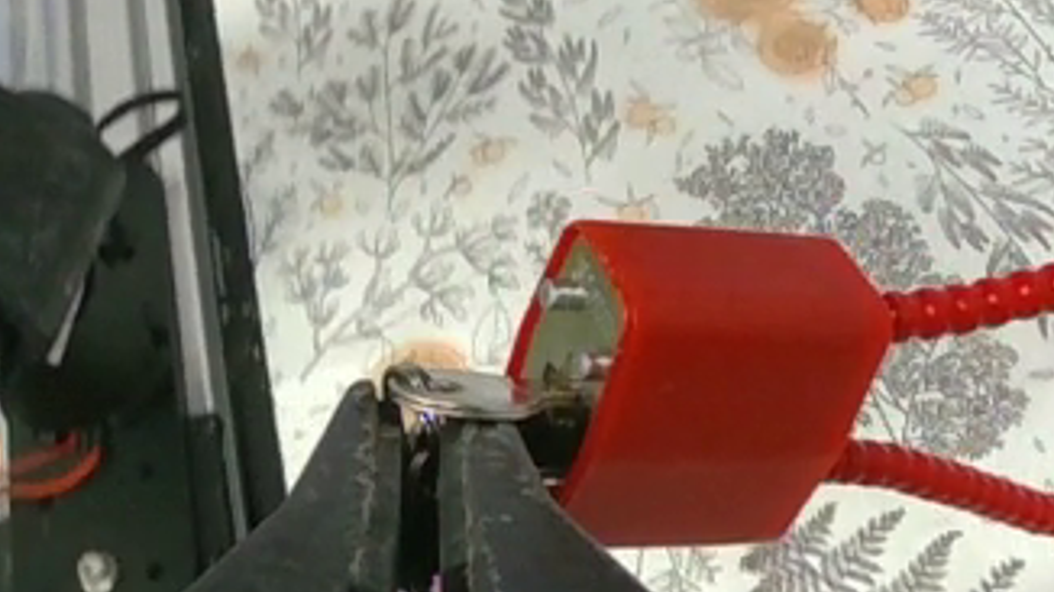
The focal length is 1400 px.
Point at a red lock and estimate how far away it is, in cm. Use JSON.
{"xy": [716, 331], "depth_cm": 13.0}
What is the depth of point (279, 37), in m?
0.631
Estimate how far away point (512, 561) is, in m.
0.092
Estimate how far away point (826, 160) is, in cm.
52.4
